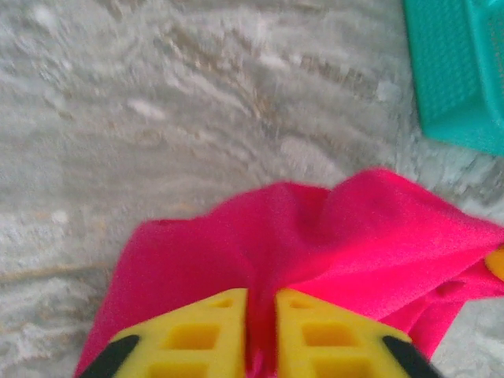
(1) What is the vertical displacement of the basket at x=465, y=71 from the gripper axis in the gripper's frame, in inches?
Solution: In the end effector's frame, the basket at x=465, y=71's up/down displacement from the approach line is 1.7 in up.
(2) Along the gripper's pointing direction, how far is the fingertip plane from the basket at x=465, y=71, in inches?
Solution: For the fingertips to be even with the basket at x=465, y=71, the arm must advance 12.3 in.
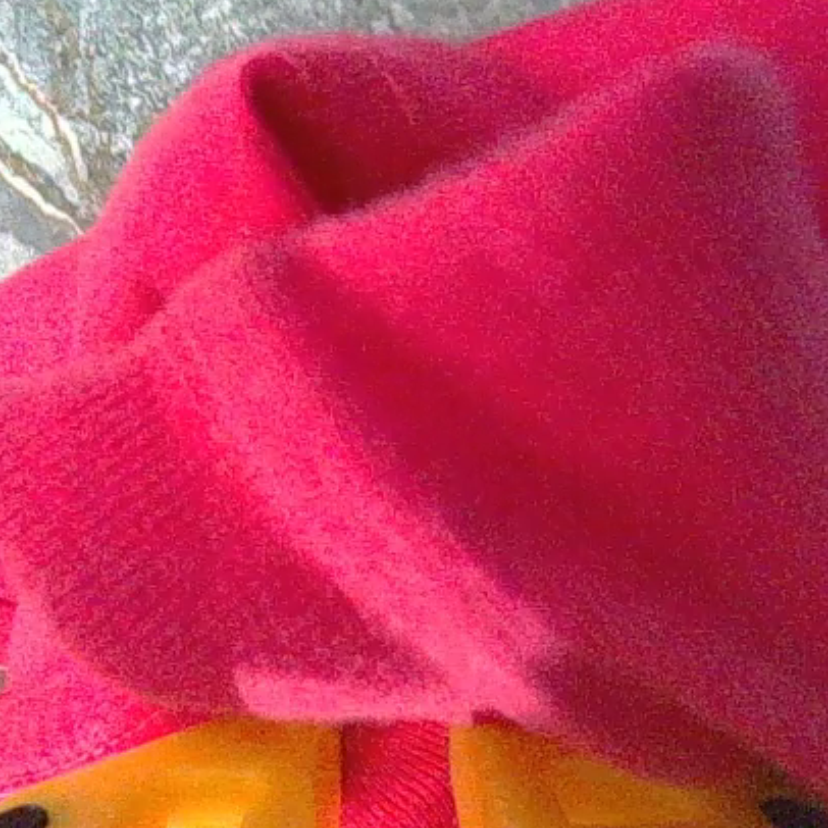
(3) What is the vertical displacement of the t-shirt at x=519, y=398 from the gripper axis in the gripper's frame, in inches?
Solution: In the end effector's frame, the t-shirt at x=519, y=398's up/down displacement from the approach line is 1.8 in up.
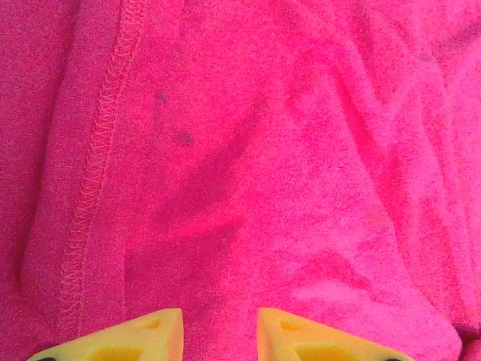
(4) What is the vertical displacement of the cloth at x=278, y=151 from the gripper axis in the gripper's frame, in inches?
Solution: In the end effector's frame, the cloth at x=278, y=151's up/down displacement from the approach line is 1.1 in up.
